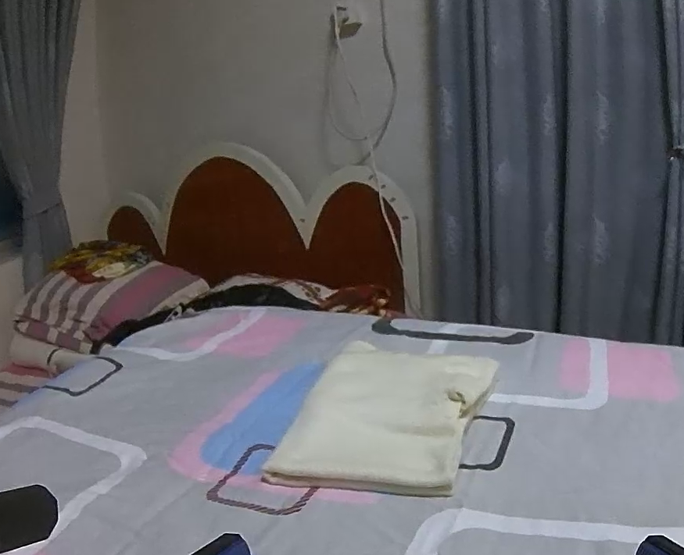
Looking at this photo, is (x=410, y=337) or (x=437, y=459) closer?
(x=437, y=459)

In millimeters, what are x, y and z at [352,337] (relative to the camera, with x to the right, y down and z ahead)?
(16, 88, 852)

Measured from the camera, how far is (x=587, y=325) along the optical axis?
153.0 centimetres

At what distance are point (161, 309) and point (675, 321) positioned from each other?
4.861 feet

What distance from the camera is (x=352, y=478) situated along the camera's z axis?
488 mm

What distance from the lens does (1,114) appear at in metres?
1.91

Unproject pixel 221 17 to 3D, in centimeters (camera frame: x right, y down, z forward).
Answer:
(-46.7, -97.1, 198.4)

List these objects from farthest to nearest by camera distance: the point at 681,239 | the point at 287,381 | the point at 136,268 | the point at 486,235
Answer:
the point at 136,268 → the point at 486,235 → the point at 681,239 → the point at 287,381

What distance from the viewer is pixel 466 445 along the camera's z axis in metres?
0.54

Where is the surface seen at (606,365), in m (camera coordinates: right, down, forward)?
(0.334, 0.105, 0.680)

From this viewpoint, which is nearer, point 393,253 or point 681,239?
point 681,239

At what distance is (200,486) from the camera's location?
0.53m

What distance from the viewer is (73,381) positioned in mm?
761

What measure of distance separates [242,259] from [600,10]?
137.6cm

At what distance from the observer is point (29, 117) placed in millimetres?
2003

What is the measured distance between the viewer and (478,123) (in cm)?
155.4

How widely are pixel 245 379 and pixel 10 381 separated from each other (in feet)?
4.81

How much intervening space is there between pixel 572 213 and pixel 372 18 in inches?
34.76

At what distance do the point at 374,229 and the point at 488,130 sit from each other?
47.1cm

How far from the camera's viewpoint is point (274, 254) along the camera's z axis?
1962 mm

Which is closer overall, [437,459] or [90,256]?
[437,459]

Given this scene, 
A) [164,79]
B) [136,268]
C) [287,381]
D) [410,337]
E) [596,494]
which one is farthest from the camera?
[164,79]

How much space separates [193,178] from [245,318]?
1284mm
